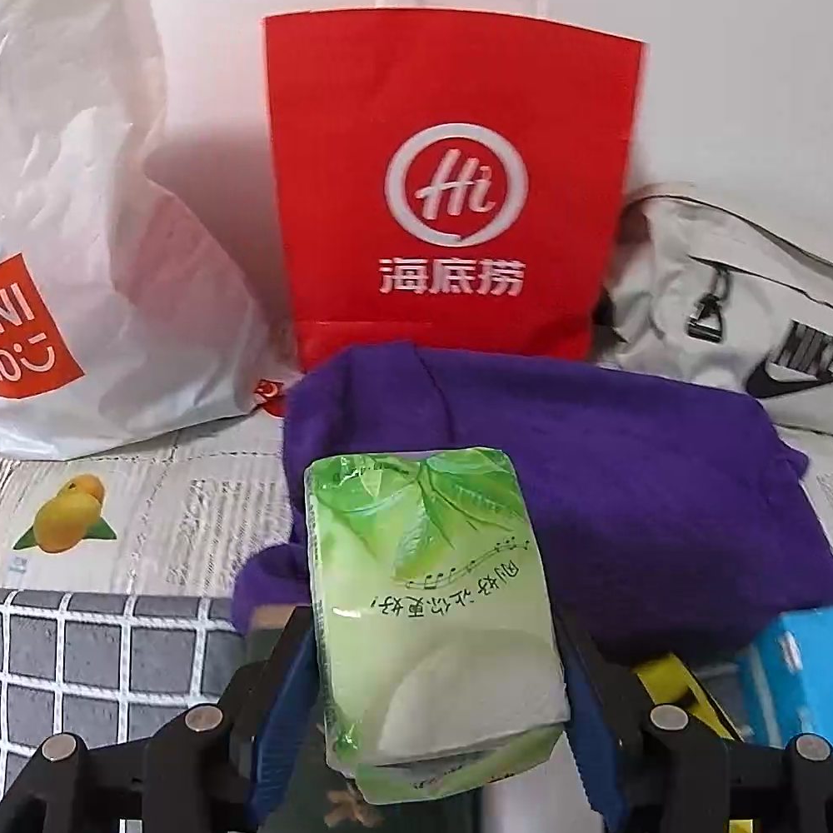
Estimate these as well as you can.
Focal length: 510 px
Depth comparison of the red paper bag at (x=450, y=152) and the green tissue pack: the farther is the red paper bag.
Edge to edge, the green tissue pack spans 0.050 m.
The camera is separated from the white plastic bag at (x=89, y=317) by 0.218 m.
